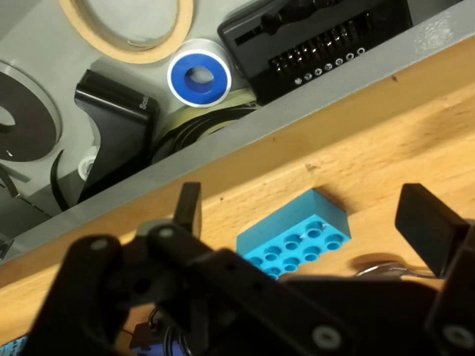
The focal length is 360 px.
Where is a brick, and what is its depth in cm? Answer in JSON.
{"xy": [293, 227], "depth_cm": 22.8}
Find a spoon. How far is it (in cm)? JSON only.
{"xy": [384, 269], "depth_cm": 29.7}
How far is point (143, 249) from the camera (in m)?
0.113
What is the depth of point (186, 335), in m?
0.105
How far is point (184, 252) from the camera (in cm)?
10.2
